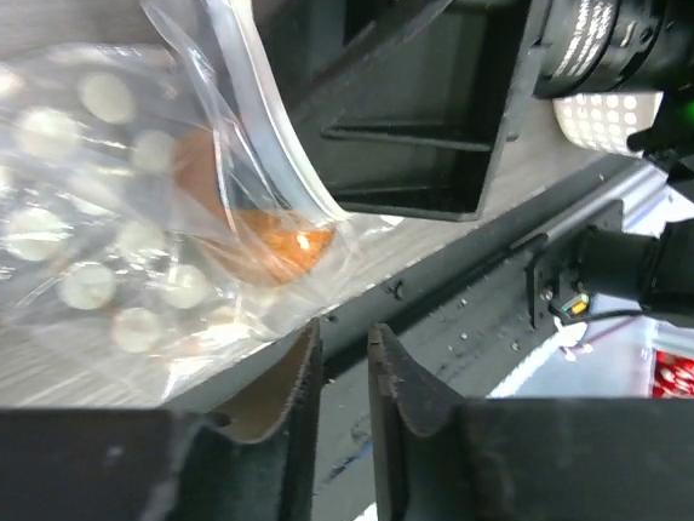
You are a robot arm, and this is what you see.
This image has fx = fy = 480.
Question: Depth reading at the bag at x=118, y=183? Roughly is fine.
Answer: Approx. 180 mm.

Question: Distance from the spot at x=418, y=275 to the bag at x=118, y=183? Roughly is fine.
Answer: Approx. 203 mm.

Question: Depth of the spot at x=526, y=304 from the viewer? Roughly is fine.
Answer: Approx. 413 mm.

